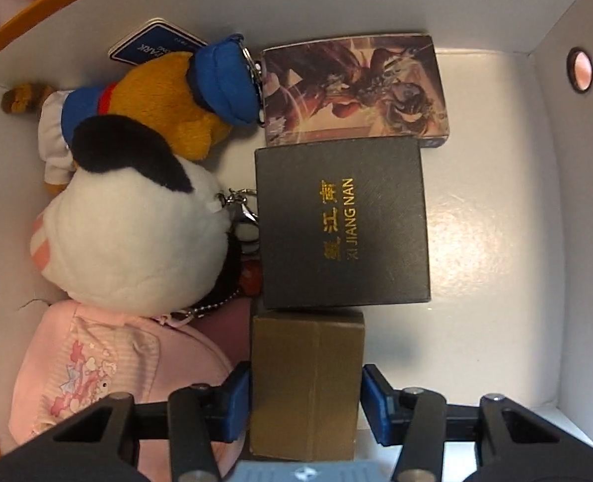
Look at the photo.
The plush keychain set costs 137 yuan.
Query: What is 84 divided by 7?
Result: 84 divided by 7 is 12.
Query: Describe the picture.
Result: A gripper is closing around a small box in a white bin that also holds other boxes, plush toys and a pink pouch.
Query: What's the range from the camera to the pink pouch seen at (111, 372)?
Result: around 149 mm
Query: So is the spot at (217, 100) further from the camera than 83 mm, would you say?
Result: yep
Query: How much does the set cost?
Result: The set costs 137 yuan.
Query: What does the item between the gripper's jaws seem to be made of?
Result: Brown cardboard
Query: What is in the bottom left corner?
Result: It is a pink pouch with a small cartoon design on it.
